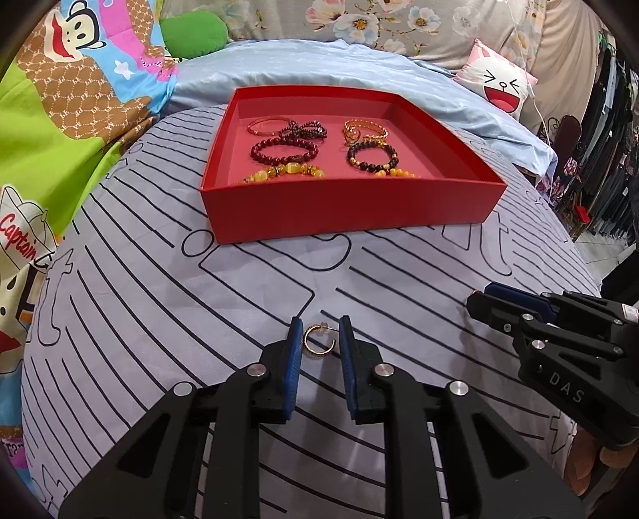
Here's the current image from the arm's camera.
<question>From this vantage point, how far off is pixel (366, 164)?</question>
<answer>About 22.9 centimeters</answer>
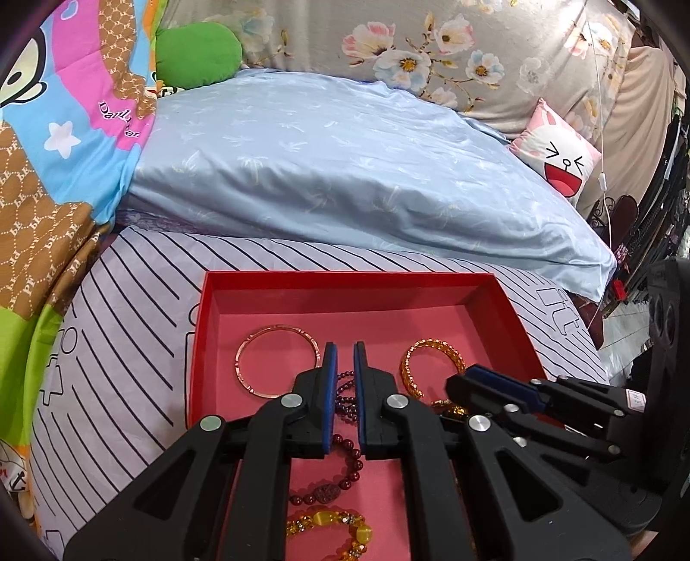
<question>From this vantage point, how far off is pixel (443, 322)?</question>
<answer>About 23.3 centimeters</answer>
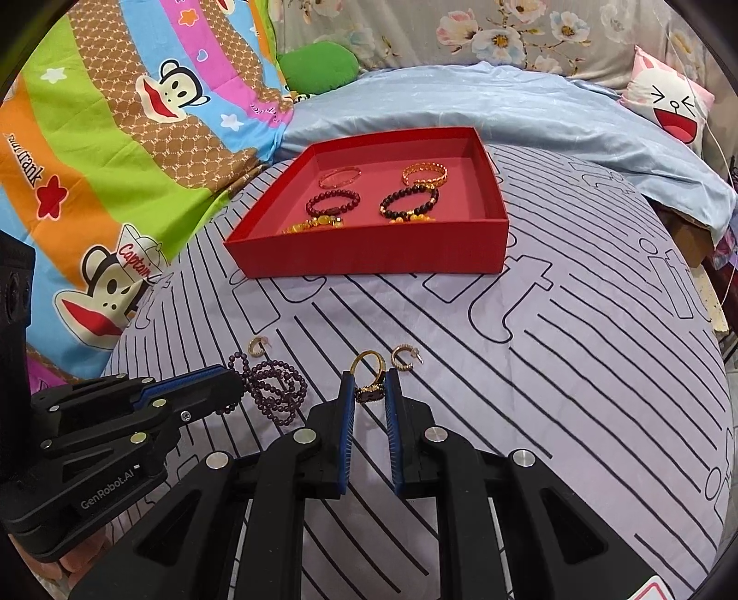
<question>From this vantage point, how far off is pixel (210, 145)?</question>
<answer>About 45.7 centimeters</answer>
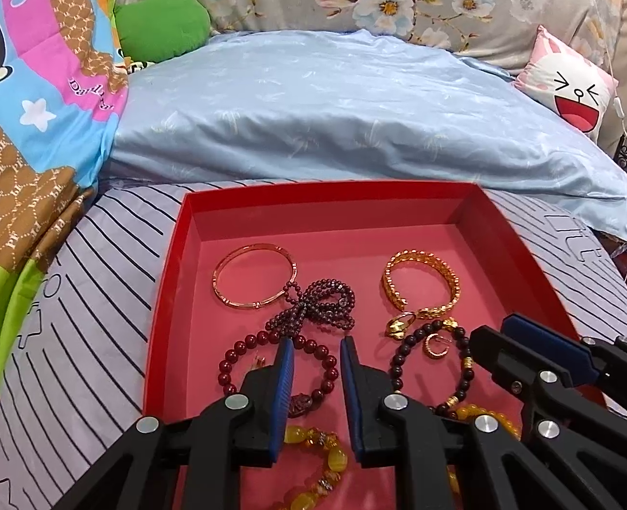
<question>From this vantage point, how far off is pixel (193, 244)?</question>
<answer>About 20.7 centimeters</answer>
